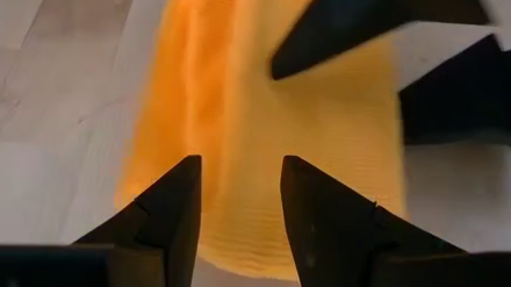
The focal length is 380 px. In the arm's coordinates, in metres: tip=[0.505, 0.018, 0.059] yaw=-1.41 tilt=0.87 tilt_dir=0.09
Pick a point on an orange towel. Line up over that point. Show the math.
Orange towel: pixel (218, 5)
Spot straight below the gripper: (234, 198)
Gap right in the picture ≈ -0.004 m
Gap up in the picture ≈ 0.092 m
Picture right, in the arm's axes = (cos(yaw), sin(yaw)) = (cos(-1.41), sin(-1.41)) = (0.160, -0.987)
Picture up, in the arm's axes = (-sin(yaw), cos(yaw)) = (0.987, 0.160)
Move = gap right · picture right + gap up · picture up = -0.004 · (0.160, -0.987) + 0.092 · (0.987, 0.160) = (0.090, 0.019) m
Target = tip + move = (0.505, 0.018) + (0.090, 0.019) = (0.595, 0.037) m
Length of the move = √(0.090² + 0.019²) = 0.092 m
Lined up before moving (within 0.02 m)? 0.092 ≥ 0.02, so no
